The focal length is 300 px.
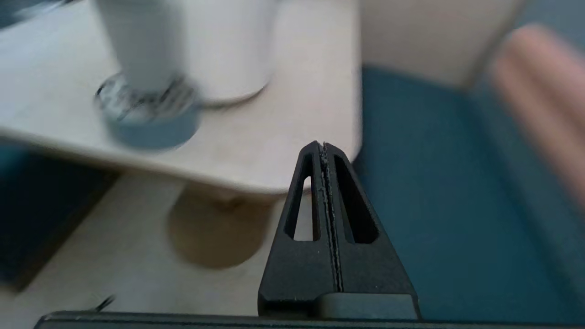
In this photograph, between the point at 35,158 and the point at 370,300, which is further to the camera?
the point at 35,158

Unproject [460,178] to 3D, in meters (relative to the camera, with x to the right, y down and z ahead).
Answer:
(0.530, 0.045, 0.928)

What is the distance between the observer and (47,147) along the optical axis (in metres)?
0.381

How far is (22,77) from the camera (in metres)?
0.452

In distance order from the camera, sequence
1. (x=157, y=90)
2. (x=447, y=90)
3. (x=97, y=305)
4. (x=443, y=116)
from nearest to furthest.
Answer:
(x=157, y=90) < (x=97, y=305) < (x=443, y=116) < (x=447, y=90)

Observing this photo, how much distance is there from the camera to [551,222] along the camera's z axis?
83.2cm

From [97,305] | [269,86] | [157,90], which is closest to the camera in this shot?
[157,90]

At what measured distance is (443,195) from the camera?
86.4 centimetres

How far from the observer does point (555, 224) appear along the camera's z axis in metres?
0.820

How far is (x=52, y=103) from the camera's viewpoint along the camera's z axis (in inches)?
16.63

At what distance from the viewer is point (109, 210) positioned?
115.4cm

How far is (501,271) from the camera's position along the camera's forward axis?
0.710 meters

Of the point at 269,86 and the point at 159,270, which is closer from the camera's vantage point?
the point at 269,86

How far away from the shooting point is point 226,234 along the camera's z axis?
1146mm

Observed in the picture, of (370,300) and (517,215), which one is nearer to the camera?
(370,300)

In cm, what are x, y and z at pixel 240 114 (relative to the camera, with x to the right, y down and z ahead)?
(-8.1, -8.0, 47.4)

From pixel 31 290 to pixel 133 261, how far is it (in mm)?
284

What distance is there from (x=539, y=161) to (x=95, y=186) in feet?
4.934

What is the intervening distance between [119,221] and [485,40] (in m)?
1.669

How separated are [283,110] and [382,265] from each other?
1.457ft

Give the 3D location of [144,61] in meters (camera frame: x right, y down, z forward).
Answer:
(-0.176, -0.123, 0.356)

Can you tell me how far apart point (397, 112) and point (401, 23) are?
0.448 m

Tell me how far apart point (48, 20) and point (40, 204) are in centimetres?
53.2
